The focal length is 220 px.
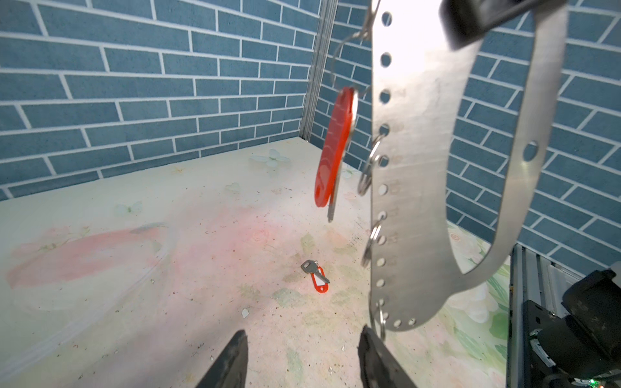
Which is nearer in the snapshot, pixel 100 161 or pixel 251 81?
pixel 100 161

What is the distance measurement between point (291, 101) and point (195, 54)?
0.345 metres

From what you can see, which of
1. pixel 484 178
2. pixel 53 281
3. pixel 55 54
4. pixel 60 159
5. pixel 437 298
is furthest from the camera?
pixel 484 178

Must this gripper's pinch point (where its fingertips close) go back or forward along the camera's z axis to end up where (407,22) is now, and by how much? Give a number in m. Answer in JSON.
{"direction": "back", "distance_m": 0.020}

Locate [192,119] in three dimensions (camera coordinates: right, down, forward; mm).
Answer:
(-271, -215, 539)

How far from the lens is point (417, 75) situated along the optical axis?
0.262 ft

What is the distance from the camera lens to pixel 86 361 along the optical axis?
0.226 metres

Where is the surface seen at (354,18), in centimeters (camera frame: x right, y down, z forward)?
(15.0, -52.2, 62.9)

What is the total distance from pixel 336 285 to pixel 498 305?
0.310 metres

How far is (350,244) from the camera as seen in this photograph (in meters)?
0.436

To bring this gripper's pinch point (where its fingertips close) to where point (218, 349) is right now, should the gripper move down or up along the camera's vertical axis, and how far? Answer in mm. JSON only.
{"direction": "down", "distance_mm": 100}

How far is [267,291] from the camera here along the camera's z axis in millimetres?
325

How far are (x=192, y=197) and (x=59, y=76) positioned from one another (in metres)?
0.262

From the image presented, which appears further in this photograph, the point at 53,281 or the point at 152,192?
the point at 152,192

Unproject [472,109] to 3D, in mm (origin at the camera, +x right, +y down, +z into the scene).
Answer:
(410, -231, 523)

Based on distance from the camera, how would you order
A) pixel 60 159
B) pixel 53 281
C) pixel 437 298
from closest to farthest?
pixel 437 298, pixel 53 281, pixel 60 159

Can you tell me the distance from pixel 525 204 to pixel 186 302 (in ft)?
1.131

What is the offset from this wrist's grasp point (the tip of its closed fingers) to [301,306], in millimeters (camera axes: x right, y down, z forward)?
(0, 78, 225)

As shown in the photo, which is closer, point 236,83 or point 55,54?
point 55,54

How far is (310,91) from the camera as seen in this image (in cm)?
78.3

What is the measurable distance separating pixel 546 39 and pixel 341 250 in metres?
0.359

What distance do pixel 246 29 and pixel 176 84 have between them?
213 millimetres

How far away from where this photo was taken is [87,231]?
13.50 inches

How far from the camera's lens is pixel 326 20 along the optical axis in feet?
2.183

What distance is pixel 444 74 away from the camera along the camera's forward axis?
0.269ft

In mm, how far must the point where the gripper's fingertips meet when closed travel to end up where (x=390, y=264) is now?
52

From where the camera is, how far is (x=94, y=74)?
37.9 cm
